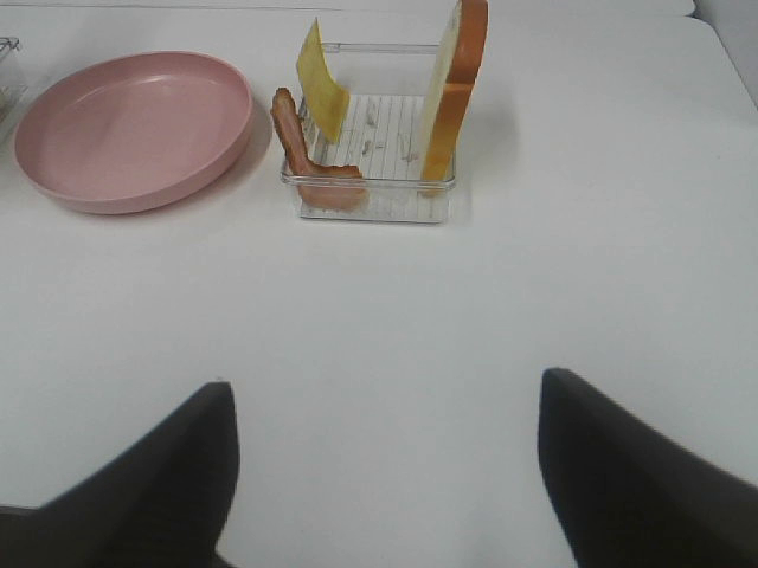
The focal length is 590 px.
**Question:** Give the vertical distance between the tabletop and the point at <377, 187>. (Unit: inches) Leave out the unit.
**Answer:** 1.4

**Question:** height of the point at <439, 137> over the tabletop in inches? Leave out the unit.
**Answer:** 2.5

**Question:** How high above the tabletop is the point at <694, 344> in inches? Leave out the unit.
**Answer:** 0.0

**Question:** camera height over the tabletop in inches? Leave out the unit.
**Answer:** 13.7

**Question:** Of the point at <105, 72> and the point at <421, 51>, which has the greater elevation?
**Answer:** point at <421, 51>

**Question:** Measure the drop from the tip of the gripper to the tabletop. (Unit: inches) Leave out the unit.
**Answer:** 9.3

